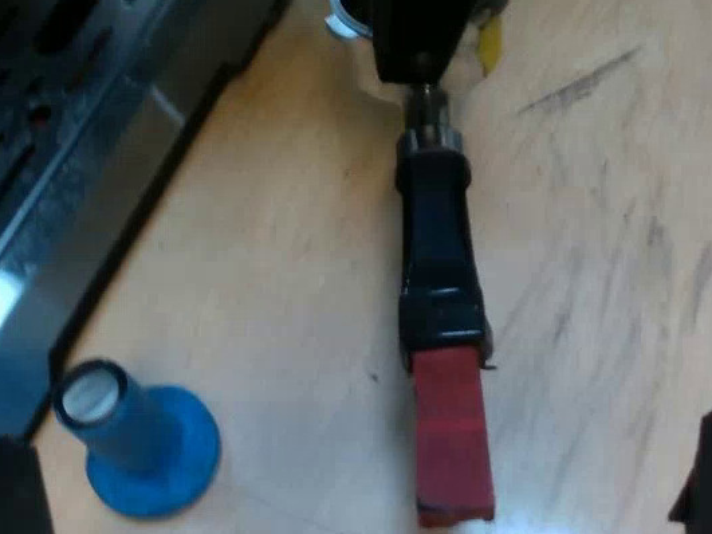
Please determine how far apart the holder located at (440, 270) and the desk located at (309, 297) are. approx 4.4 in
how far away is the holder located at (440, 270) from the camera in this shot 9.6 in, roughly.
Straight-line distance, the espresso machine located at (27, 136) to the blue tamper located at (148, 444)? Best guess: 5.4 in.
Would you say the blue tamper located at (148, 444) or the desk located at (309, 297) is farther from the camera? Looks like the desk.
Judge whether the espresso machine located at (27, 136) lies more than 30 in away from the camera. nope
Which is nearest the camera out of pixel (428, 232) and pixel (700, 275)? Pixel (428, 232) is closer.
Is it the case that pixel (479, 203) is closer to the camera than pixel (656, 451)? nope
